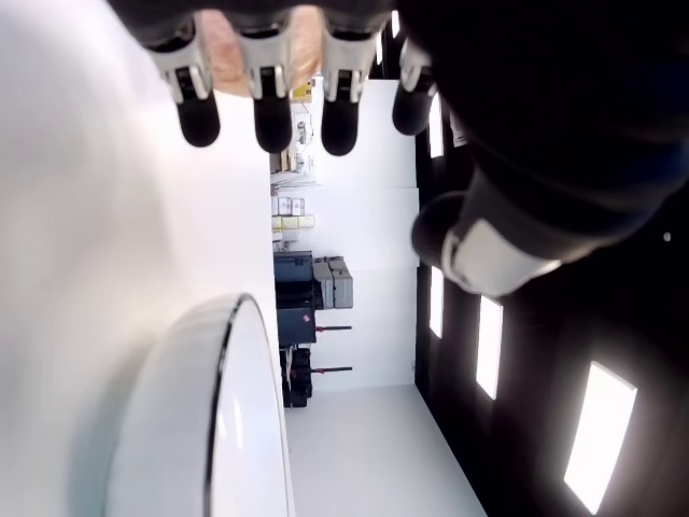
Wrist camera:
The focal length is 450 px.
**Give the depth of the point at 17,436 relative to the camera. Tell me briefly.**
The camera is 64 millimeters from the point at 17,436.

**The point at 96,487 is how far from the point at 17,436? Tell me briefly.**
My estimate is 38 millimeters.

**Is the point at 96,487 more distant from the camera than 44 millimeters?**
Yep.

